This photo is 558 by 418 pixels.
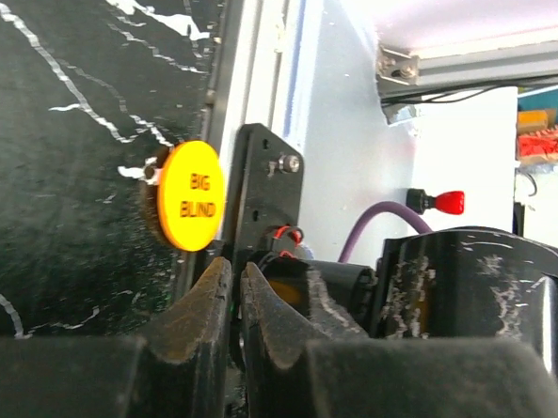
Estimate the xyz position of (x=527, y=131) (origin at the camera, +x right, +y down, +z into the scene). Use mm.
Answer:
(1162, -367, 2022)

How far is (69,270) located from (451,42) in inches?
17.91

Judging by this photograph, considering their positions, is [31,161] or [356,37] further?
[356,37]

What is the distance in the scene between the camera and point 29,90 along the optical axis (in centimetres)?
11.3

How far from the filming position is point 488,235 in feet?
0.50

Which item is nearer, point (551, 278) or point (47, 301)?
point (47, 301)

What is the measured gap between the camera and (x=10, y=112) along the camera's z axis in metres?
0.11

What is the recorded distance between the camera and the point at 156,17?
0.16 m

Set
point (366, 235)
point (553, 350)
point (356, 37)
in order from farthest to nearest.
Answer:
point (366, 235)
point (356, 37)
point (553, 350)

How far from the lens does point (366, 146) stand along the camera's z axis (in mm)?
429

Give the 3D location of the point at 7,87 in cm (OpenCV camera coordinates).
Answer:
(-7.7, -3.4, 10.7)

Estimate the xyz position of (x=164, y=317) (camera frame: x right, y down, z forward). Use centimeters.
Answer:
(-2.5, 2.3, 8.5)

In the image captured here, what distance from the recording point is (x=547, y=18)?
15.92 inches

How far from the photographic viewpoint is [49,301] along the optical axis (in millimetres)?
121

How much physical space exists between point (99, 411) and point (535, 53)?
506 millimetres

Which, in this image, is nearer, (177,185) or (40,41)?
(40,41)

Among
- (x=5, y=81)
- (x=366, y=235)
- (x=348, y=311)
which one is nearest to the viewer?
(x=5, y=81)

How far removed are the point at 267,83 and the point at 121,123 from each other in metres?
0.12

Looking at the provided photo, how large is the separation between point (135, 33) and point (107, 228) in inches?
2.92

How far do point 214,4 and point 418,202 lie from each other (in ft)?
1.64

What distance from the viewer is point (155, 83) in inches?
6.27

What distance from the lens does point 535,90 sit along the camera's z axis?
1.440 ft
